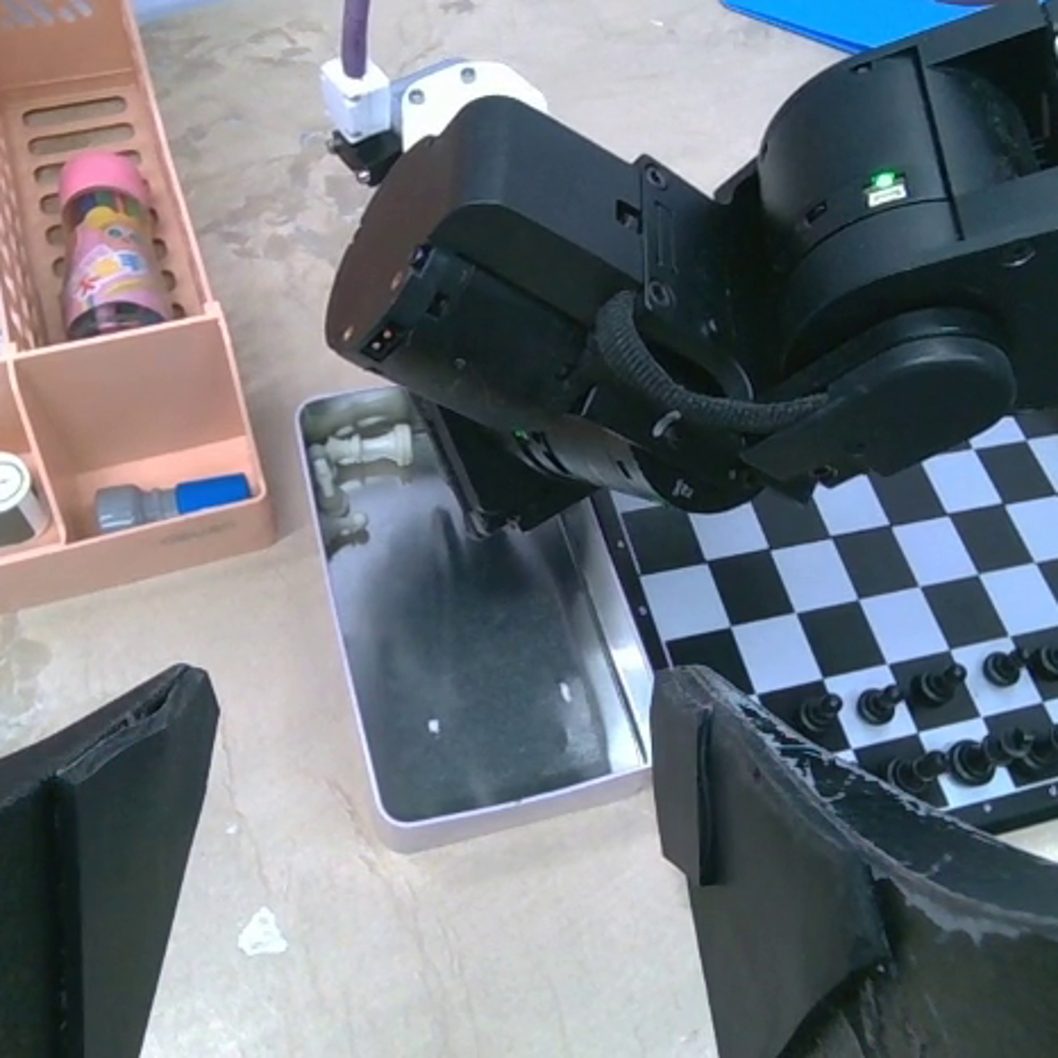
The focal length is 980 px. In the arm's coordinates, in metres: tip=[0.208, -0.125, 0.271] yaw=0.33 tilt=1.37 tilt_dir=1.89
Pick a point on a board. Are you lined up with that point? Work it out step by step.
Board: at (993, 552)
Where the gripper would land if it went straight down: (421, 935)
Error right in the image ≈ 0.263 m
Error up in the image ≈ 0.170 m
Image right, in the arm's axes = (cos(yaw), sin(yaw)) = (cos(0.33), sin(0.33)) = (0.946, 0.324)
Image up, in the arm's axes = (-sin(yaw), cos(yaw)) = (-0.324, 0.946)
Move = error right * image right + error up * image up = 0.263 * (0.946, 0.324) + 0.170 * (-0.324, 0.946) = (0.194, 0.246) m
New position = tip + move = (0.208, -0.125) + (0.194, 0.246) = (0.402, 0.121) m
Length of the move = sqrt(0.194^2 + 0.246^2) = 0.313 m
Lined up (within 0.02 m)? 0.313 >= 0.02, so no
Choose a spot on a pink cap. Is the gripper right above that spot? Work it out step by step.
Pink cap: at (96, 171)
Where the gripper would land if it went straight down: (421, 935)
Error right in the image ≈ -0.178 m
Error up in the image ≈ 0.344 m
Image right, in the arm's axes = (cos(yaw), sin(yaw)) = (cos(0.33), sin(0.33)) = (0.946, 0.324)
Image up, in the arm's axes = (-sin(yaw), cos(yaw)) = (-0.324, 0.946)
Move = error right * image right + error up * image up = -0.178 * (0.946, 0.324) + 0.344 * (-0.324, 0.946) = (-0.280, 0.268) m
New position = tip + move = (0.208, -0.125) + (-0.280, 0.268) = (-0.072, 0.143) m
Length of the move = sqrt((-0.280)^2 + 0.268^2) = 0.388 m
Lined up (within 0.02 m)? 0.388 >= 0.02, so no
